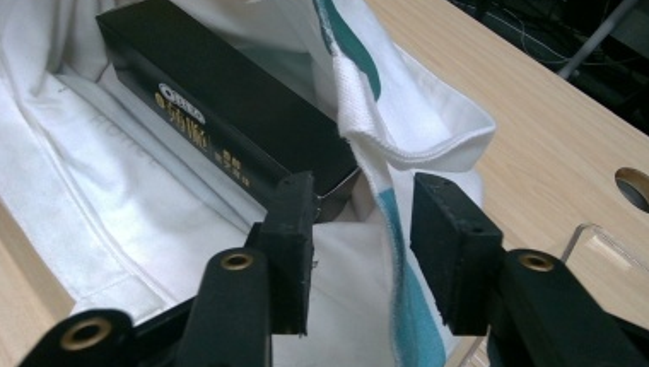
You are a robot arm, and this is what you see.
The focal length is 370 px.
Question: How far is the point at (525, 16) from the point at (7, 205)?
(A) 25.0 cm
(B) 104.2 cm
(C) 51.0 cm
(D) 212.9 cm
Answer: (D)

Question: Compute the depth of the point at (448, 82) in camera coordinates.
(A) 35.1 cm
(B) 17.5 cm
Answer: (A)

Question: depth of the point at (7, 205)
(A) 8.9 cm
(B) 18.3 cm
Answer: (B)

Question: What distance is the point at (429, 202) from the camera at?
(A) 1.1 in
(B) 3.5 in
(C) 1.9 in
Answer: (B)

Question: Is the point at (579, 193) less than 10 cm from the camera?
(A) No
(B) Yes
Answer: (A)

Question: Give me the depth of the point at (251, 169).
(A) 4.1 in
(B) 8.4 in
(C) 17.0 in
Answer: (B)

